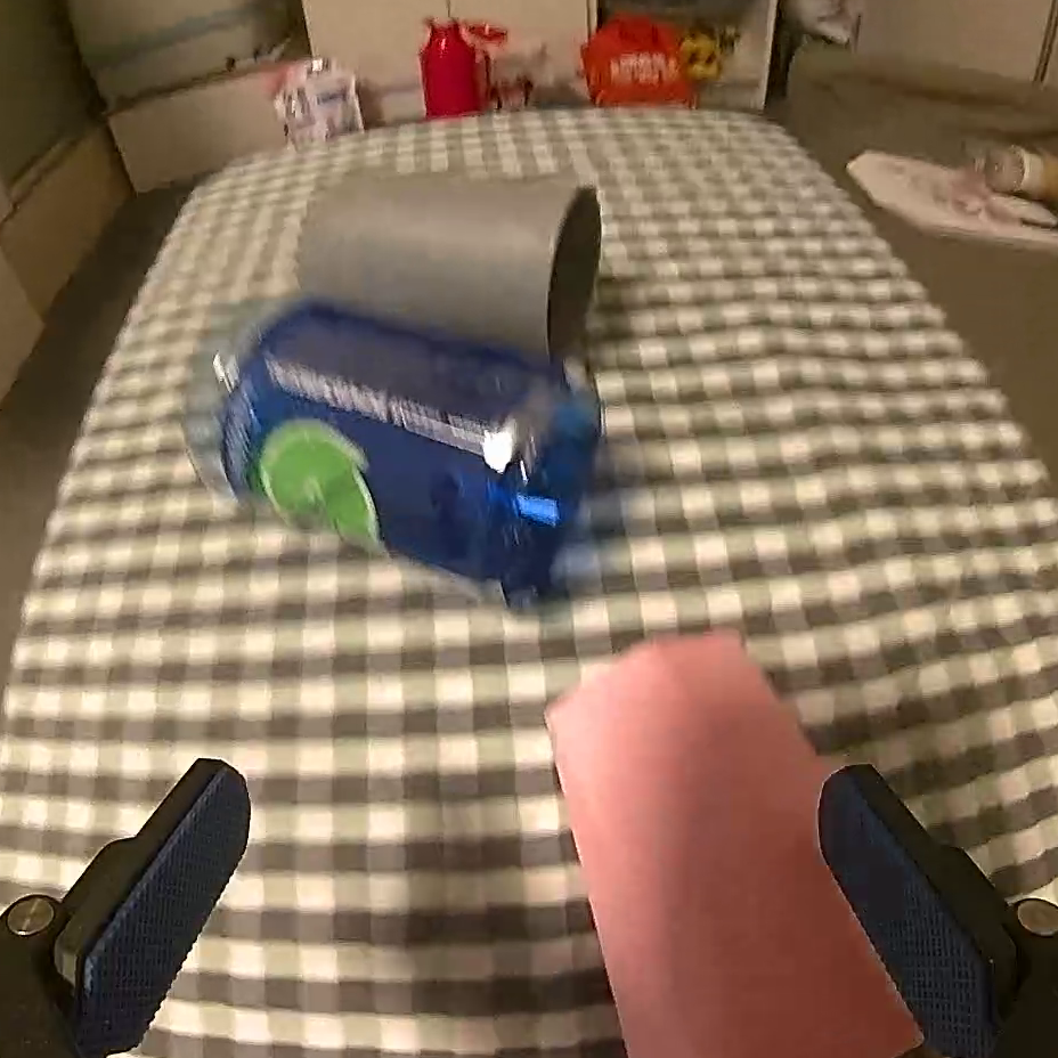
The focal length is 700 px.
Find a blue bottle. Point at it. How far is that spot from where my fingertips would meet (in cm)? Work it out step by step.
Where the fingertips would meet: at (530, 752), depth ≈ 13.1 cm
Blue bottle: at (440, 450), depth ≈ 16.2 cm
Forward = object depth - fingertip depth = 16.2 - 13.1 = 3.1 cm
Right of the fingertips ≈ -2.1 cm
Down from the fingertips ≈ -6.3 cm
Straight-line distance = √(forward² + right² + down²) = √(3.1² + (-2.1)² + (-6.3)²) = 7.3 cm
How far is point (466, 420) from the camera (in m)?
0.161
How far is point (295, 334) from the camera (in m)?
0.177
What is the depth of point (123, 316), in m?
1.159
